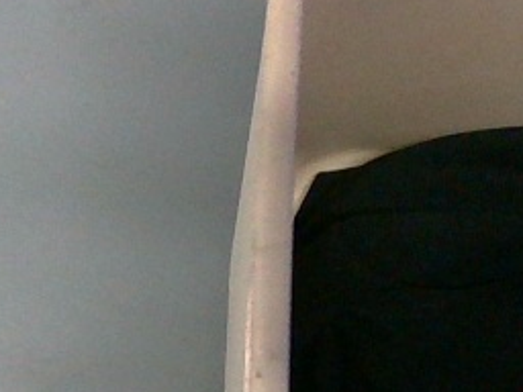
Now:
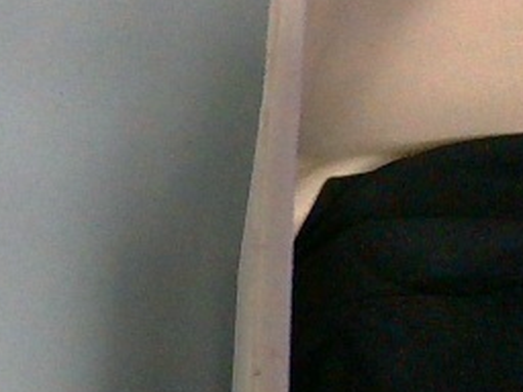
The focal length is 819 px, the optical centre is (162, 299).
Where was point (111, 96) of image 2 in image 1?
out of view
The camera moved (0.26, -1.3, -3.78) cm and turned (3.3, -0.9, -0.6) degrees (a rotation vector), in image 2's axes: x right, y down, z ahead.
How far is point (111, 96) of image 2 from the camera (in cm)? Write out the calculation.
Same point in image 1: out of view, so can't triangulate
Depth ≈ 35.2 cm
